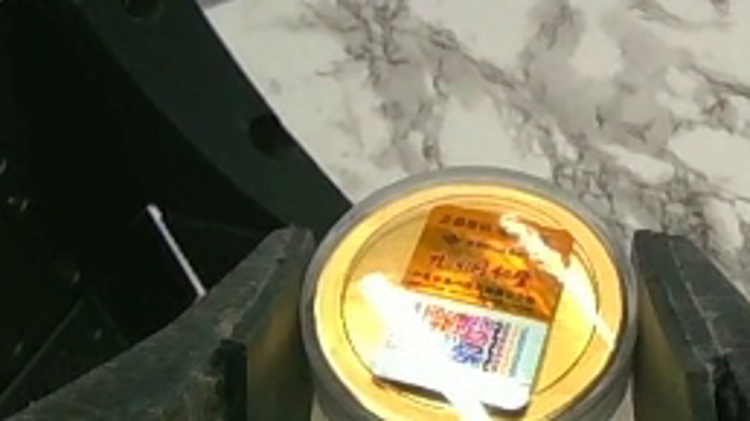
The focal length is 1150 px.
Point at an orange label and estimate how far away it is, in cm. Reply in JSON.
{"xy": [478, 259], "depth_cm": 13.6}
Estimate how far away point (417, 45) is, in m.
0.667
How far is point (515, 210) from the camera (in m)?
0.141
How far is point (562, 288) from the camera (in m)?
0.134
